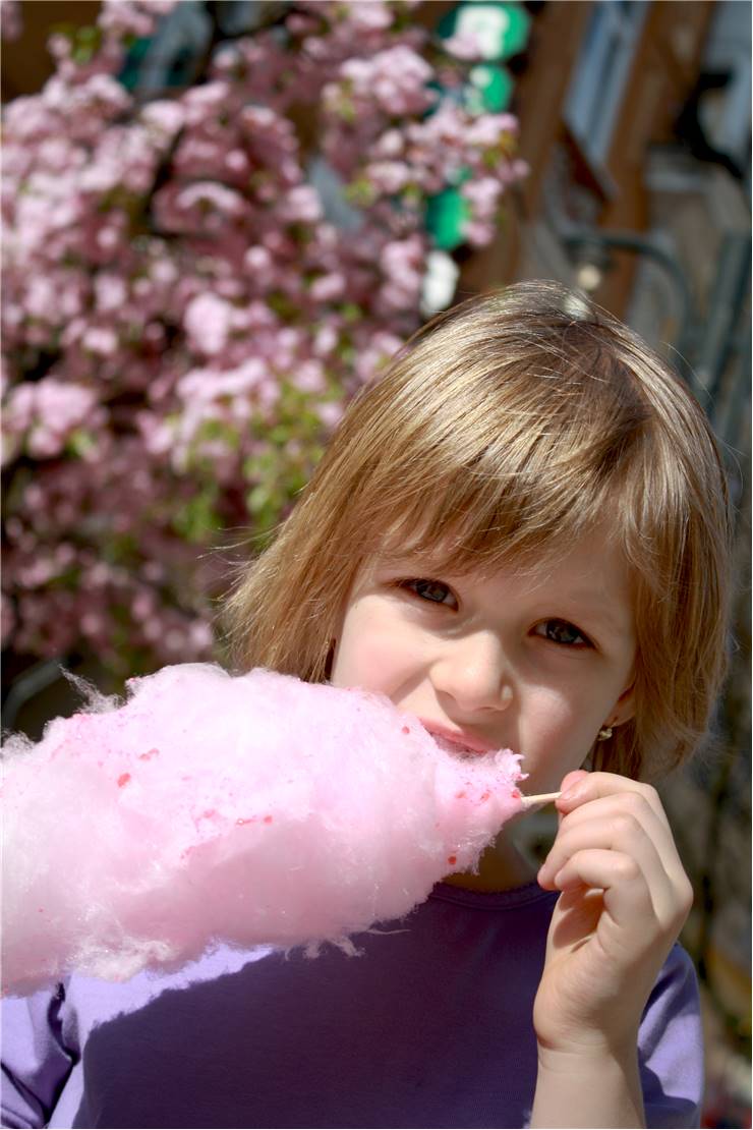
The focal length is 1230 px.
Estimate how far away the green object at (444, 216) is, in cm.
669.9
